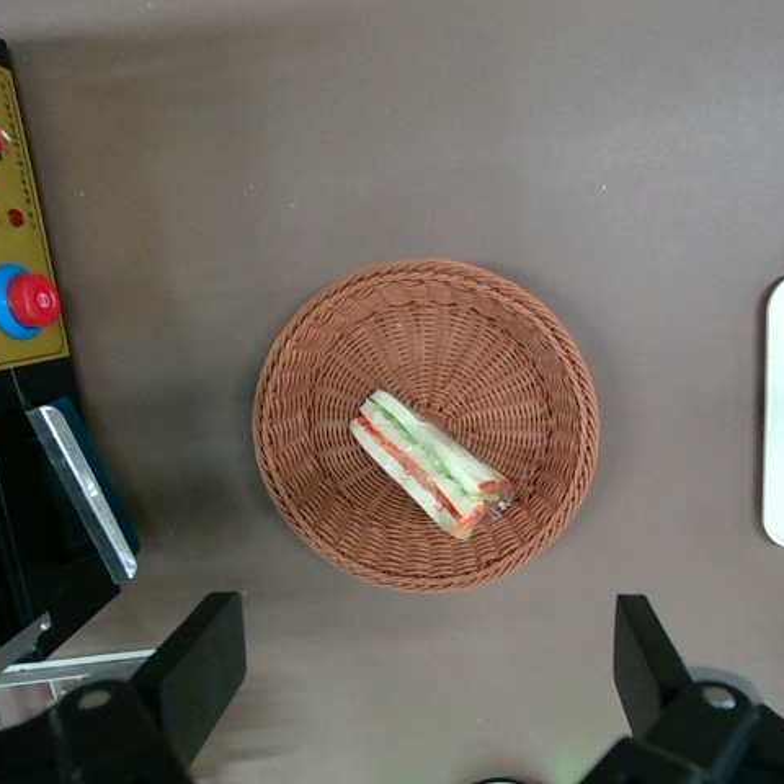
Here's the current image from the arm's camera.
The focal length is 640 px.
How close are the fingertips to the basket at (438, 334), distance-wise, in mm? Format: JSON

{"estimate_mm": 408}

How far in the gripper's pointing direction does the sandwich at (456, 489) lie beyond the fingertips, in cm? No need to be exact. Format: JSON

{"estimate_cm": 32}

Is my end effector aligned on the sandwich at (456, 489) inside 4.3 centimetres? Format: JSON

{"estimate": false}

